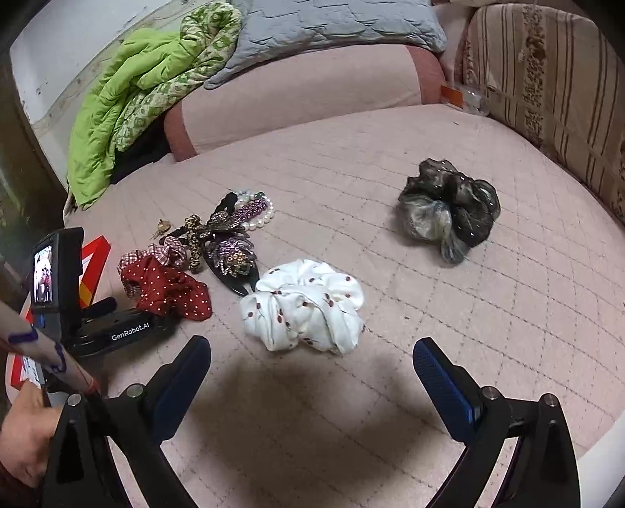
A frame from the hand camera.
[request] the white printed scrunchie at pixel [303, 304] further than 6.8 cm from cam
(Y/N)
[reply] Y
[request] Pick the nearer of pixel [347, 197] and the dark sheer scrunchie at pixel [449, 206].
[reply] The dark sheer scrunchie at pixel [449, 206]
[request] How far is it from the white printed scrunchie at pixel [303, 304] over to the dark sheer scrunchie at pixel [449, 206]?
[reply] 14.9 cm
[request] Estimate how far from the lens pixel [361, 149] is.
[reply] 36.6 cm
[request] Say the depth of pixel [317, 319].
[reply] 13.3 cm
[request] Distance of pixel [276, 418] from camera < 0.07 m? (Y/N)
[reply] N
